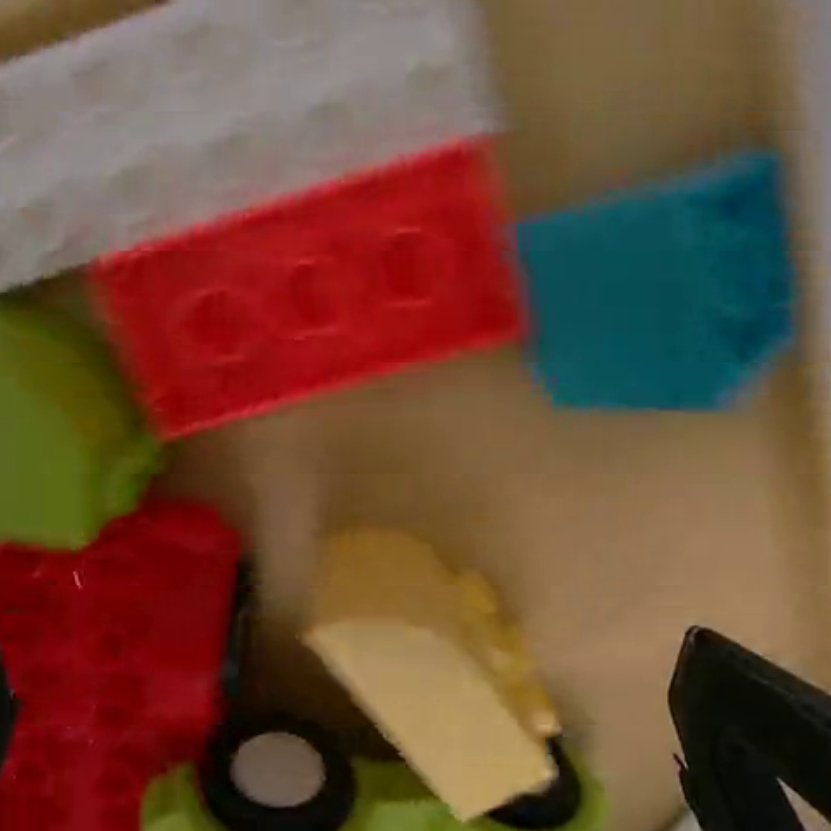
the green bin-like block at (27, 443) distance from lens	10.4 centimeters
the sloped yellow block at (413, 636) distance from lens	11.3 centimeters
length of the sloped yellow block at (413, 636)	5.9 centimeters
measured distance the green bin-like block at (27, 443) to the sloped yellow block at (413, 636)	6.9 centimeters
